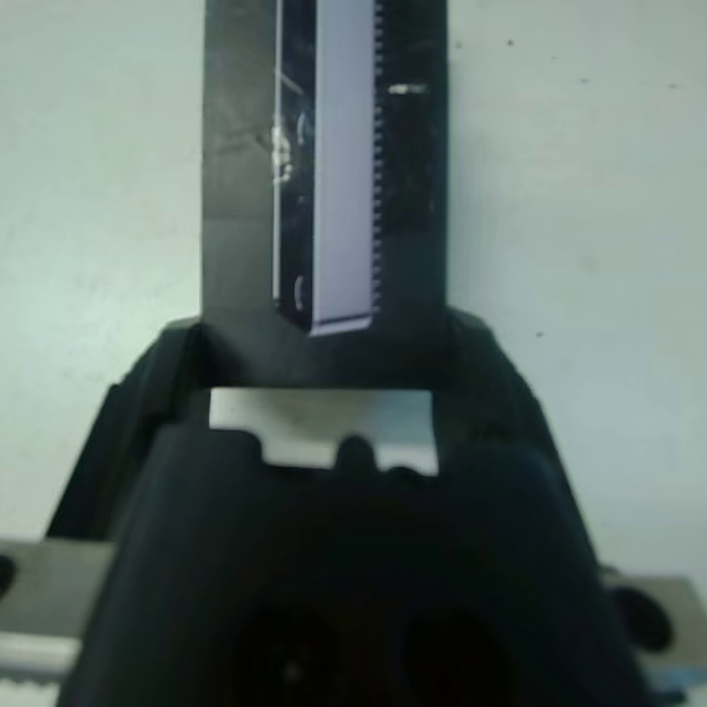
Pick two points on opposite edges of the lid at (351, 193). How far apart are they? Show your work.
Actual size ≈ 5.4 cm
Edges: (203, 193), (445, 193)
Apparent size = 445 − 203 = 242 px
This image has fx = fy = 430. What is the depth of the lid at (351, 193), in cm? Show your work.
Depth = focal length × actual size / apparent size = 430 × 5.4 / 242 = 9.6 cm
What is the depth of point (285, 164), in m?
0.097
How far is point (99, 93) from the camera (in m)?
0.155
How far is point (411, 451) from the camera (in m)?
0.128
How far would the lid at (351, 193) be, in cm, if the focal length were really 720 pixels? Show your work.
Depth = focal length × actual size / apparent size = 720 × 5.4 / 242 = 16.1 cm
